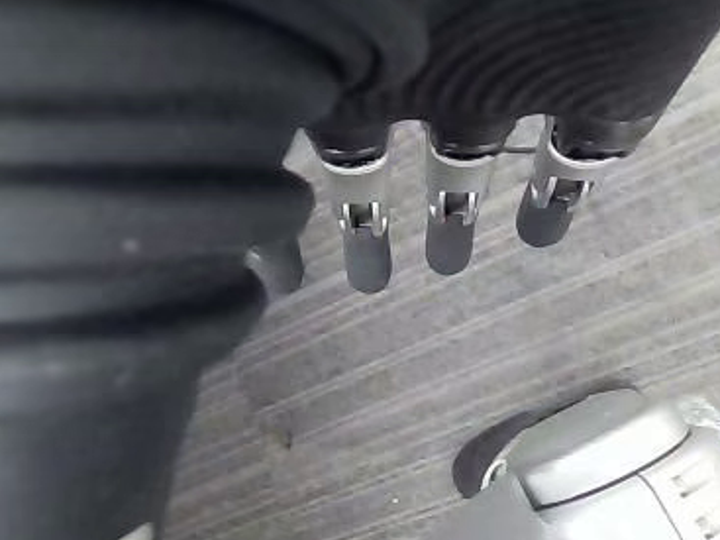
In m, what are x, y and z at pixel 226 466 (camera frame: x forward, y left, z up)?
(0.625, 0.146, -0.215)

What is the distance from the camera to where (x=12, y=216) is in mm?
45

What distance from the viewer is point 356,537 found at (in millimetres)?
572

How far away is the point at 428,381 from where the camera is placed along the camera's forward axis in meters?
0.58

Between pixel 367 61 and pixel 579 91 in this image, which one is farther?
pixel 579 91

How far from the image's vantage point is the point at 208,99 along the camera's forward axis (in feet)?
0.17

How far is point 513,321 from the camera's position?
22.27 inches

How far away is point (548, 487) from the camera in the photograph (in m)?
0.25

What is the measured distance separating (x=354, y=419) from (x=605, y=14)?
0.55m

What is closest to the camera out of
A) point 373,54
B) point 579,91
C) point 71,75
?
point 71,75

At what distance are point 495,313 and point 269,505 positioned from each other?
1.011 feet

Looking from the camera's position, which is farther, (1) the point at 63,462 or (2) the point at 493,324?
(2) the point at 493,324

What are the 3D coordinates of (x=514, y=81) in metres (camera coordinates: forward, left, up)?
(0.096, -0.024, 0.029)

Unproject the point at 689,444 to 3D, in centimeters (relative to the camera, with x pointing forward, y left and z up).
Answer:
(24.6, -13.7, -7.3)

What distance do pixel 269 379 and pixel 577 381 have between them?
30.9 centimetres

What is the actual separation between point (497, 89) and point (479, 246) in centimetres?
49.7

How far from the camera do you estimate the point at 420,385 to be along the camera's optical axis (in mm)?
579

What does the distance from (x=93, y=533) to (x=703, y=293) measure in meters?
0.58

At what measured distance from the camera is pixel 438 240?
185 millimetres

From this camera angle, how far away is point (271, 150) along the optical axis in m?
0.06

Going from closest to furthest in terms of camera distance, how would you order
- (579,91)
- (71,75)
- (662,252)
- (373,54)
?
(71,75) < (373,54) < (579,91) < (662,252)

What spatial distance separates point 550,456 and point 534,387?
0.977 ft
